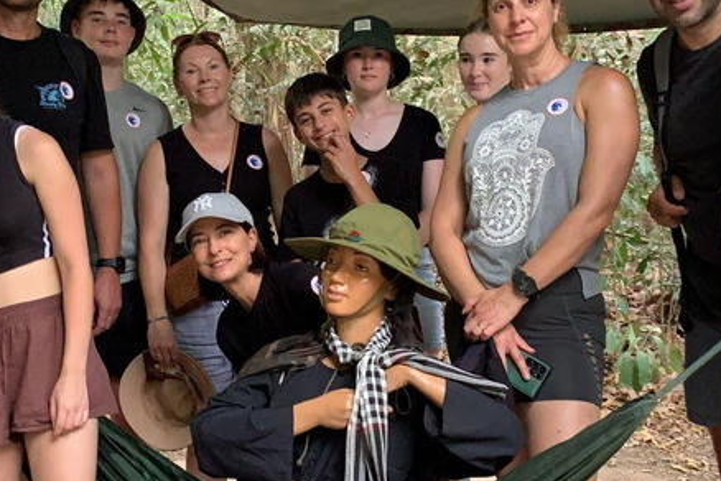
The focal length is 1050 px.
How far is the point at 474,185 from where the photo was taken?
184 cm

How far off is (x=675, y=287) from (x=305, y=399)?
3737 millimetres

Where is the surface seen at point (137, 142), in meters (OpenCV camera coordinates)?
(-0.53, -0.23, 2.52)

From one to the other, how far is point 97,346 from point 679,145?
1.35 metres

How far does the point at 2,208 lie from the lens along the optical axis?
178cm

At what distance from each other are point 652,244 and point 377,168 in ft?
8.51

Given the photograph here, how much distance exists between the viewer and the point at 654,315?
5463 mm

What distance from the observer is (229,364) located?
237 centimetres

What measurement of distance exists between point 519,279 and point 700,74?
1.57ft

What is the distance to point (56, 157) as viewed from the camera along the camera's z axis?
1.82 m

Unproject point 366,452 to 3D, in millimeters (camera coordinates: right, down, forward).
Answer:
(10, 352, 1747)

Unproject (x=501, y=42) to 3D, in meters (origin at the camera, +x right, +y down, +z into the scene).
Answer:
(0.25, -0.34, 1.83)

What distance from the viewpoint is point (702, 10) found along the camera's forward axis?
179 cm

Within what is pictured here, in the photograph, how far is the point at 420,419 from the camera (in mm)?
1802

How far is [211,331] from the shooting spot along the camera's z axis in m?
2.35

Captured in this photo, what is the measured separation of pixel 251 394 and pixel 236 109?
429cm

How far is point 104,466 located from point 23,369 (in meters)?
0.27

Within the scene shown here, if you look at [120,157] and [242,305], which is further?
[120,157]

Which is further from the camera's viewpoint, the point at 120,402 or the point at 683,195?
the point at 120,402

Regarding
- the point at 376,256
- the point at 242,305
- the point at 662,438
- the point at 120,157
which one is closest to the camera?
the point at 376,256

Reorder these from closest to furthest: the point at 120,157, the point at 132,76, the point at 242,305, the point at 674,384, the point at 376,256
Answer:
the point at 674,384 < the point at 376,256 < the point at 242,305 < the point at 120,157 < the point at 132,76

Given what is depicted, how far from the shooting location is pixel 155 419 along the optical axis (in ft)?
7.65

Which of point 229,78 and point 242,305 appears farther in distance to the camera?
point 229,78
